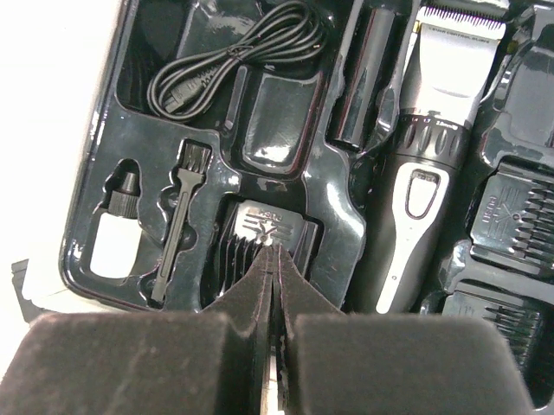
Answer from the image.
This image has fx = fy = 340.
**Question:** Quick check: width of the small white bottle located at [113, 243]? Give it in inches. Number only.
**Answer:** 0.8

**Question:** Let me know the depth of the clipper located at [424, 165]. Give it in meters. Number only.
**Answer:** 0.159

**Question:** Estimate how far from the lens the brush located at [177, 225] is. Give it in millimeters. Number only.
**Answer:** 168

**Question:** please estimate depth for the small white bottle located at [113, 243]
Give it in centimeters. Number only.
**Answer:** 16.9

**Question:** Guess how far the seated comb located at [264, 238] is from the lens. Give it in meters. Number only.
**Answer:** 0.168

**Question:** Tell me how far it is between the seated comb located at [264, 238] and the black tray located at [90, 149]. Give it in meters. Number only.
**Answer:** 0.095

